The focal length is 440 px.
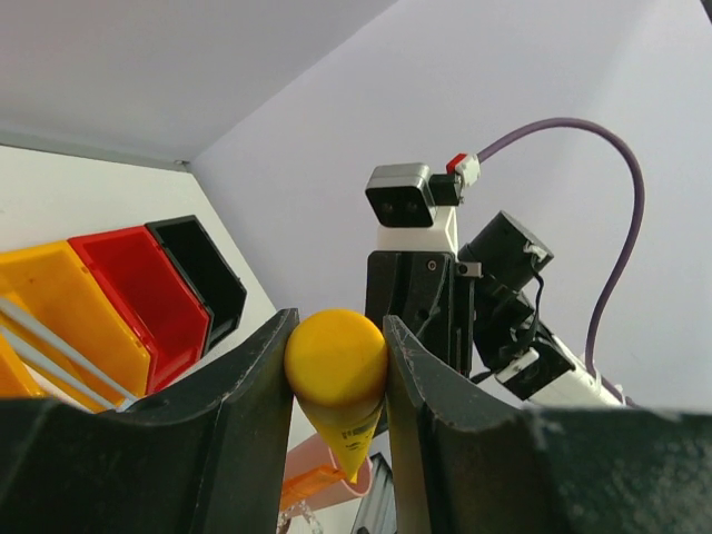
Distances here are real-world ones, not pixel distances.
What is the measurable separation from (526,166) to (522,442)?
856 mm

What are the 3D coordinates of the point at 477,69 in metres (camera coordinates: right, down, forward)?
(0.229, -0.372, 0.799)

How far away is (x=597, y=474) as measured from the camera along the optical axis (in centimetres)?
3.0

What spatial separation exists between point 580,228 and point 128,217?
0.77 m

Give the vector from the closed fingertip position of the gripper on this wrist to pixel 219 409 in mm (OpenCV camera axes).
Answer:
(-17, 5, -78)

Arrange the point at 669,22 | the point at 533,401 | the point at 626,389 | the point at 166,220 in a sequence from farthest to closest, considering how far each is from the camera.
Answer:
the point at 626,389 → the point at 669,22 → the point at 166,220 → the point at 533,401

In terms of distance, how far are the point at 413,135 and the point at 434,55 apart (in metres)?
0.15

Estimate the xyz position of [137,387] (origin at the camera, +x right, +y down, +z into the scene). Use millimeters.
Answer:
(-213, 114, 428)

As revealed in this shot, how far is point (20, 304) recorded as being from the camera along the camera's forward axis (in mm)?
424

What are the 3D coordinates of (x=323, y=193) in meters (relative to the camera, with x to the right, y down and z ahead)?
(-0.061, -0.160, 0.888)

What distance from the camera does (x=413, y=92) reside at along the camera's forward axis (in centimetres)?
82.7

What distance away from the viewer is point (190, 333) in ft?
1.79

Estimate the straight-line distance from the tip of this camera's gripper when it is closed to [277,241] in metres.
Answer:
0.79

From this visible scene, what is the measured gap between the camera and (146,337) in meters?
0.43

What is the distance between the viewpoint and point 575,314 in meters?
0.82

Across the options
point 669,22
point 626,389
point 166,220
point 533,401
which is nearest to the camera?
point 533,401

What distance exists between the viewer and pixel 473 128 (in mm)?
814

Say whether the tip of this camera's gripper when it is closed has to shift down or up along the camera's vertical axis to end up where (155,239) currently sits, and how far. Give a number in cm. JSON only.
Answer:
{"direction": "up", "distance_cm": 5.7}

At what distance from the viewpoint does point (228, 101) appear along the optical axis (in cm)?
79.5

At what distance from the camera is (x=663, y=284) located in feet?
2.57

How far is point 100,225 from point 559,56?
79.6 cm

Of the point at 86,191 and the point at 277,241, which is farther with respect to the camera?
the point at 277,241

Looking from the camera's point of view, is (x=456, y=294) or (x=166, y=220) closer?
(x=456, y=294)

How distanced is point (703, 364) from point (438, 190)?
79.8 centimetres

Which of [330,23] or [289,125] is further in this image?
[289,125]

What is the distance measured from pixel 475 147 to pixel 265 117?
423 millimetres

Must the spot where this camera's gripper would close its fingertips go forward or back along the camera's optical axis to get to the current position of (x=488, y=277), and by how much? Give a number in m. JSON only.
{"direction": "forward", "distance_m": 0.191}
